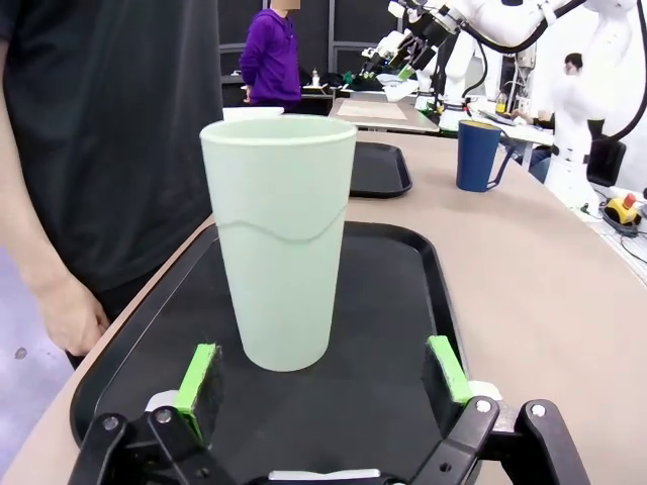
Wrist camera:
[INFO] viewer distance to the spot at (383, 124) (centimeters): 177
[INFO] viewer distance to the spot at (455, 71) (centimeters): 169
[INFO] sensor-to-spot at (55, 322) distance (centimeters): 34
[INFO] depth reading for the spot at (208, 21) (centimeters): 44
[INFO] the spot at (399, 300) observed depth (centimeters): 32
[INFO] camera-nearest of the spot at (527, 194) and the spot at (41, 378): spot at (527, 194)
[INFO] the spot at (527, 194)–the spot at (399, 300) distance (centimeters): 45
